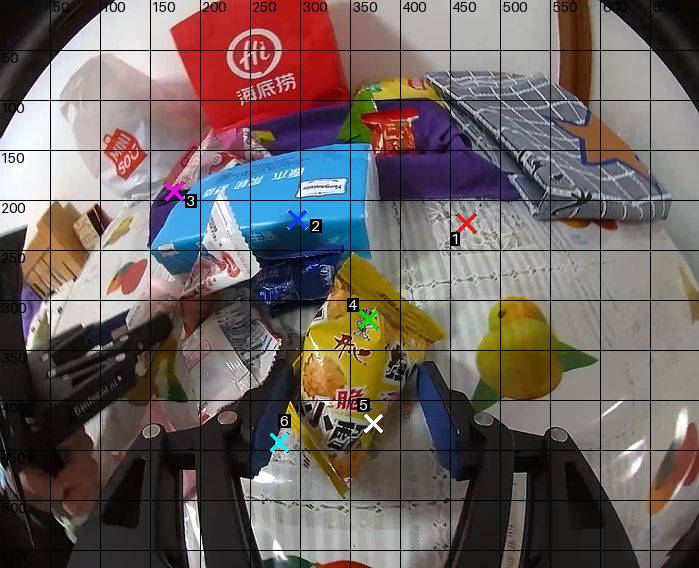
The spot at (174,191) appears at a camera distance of 10 inches.
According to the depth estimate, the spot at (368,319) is 4 inches from the camera.
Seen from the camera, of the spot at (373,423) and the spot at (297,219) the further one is the spot at (297,219).
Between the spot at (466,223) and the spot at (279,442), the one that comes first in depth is the spot at (279,442).
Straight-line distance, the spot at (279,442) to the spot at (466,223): 7 inches.
